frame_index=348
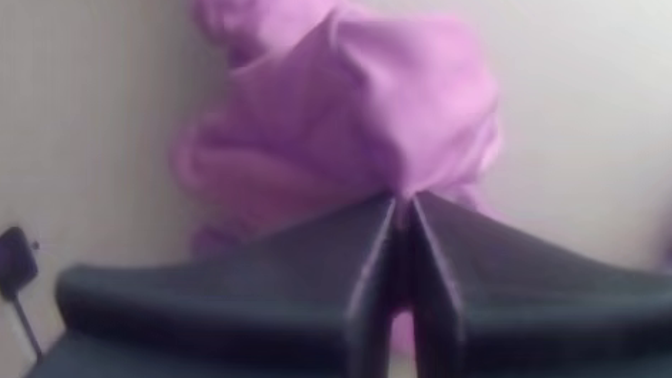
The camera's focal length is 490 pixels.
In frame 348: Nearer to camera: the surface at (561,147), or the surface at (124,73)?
surface at (561,147)

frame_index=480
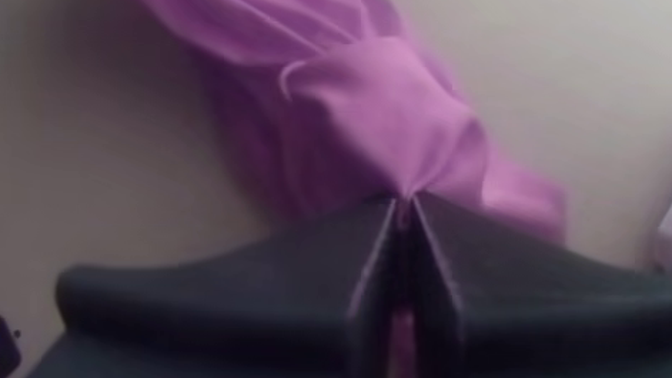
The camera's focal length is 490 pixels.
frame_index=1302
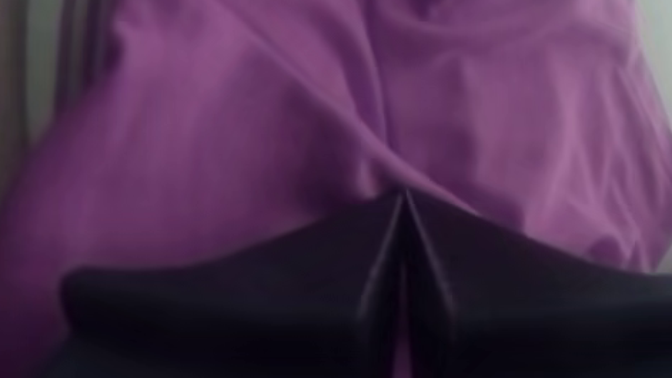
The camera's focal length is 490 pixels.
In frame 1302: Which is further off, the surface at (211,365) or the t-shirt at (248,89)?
t-shirt at (248,89)

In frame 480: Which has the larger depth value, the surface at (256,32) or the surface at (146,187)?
surface at (146,187)

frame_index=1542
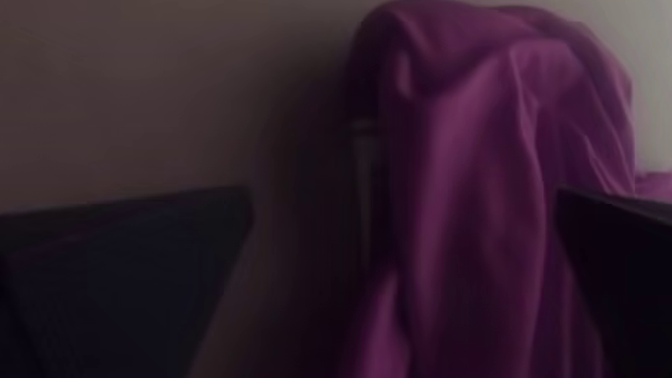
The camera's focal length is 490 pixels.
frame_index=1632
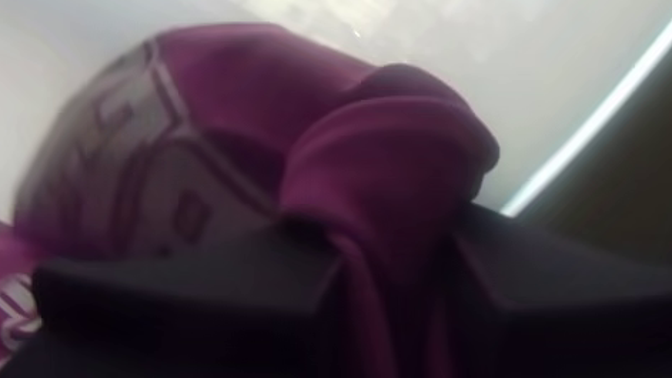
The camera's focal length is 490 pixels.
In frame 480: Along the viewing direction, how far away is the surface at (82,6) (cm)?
39.7

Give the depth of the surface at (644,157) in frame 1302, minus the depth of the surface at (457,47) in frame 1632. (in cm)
-32.5

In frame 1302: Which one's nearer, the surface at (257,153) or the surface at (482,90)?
surface at (257,153)

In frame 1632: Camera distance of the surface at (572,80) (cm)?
58.8

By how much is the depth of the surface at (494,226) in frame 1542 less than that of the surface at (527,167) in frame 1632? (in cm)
53.7

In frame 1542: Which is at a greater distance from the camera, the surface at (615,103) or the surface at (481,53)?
surface at (615,103)

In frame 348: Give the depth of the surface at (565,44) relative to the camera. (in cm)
30.3

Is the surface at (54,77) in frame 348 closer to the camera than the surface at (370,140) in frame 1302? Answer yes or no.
no

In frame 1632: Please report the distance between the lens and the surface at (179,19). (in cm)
42.6

